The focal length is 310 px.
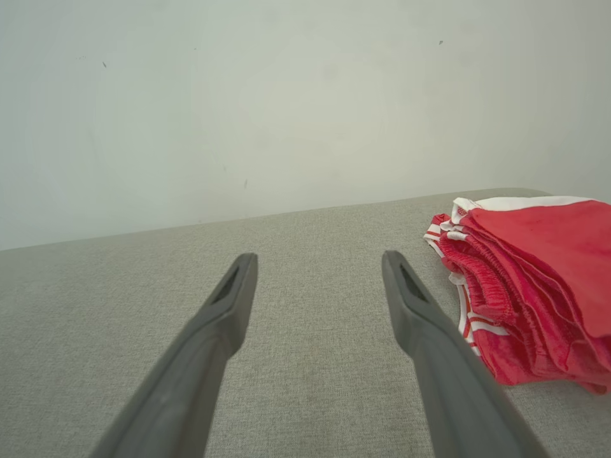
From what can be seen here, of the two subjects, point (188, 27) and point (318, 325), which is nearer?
point (318, 325)

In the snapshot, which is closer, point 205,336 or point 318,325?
point 205,336

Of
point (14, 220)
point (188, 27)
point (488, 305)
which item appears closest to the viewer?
point (488, 305)

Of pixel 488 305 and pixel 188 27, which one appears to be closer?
pixel 488 305

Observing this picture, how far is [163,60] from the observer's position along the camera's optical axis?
55.4 cm

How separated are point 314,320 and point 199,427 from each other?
194mm

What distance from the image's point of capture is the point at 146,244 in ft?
1.423

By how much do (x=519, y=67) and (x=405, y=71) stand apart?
0.198 m

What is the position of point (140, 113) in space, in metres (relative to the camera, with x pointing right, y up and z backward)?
(-0.296, 0.208, -0.595)

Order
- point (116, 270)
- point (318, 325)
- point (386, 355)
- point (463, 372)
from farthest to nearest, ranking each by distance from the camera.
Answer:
point (116, 270) → point (318, 325) → point (386, 355) → point (463, 372)

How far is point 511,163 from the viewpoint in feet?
1.926

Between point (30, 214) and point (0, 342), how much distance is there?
529 mm

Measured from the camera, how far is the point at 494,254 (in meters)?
0.199

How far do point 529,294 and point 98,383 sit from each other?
311mm

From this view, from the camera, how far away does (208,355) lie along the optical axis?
0.071 meters

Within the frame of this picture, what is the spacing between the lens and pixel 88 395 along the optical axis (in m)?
0.227

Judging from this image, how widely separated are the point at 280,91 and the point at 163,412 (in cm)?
57.6

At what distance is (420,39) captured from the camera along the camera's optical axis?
511mm

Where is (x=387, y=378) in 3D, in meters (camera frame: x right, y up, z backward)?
(0.055, -0.101, -0.198)

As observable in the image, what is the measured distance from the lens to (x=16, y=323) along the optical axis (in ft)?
1.038

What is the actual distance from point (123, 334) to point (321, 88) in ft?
1.565

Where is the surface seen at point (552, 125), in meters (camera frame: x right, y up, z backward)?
(0.462, 0.196, -0.550)

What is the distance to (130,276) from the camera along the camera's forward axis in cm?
36.1
